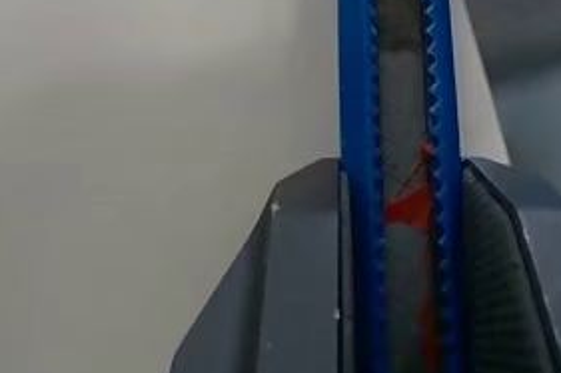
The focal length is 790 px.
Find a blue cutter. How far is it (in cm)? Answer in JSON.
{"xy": [402, 154], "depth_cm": 9.5}
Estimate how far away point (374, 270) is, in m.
0.088
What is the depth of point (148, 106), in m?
0.118
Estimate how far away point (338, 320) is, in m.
0.066
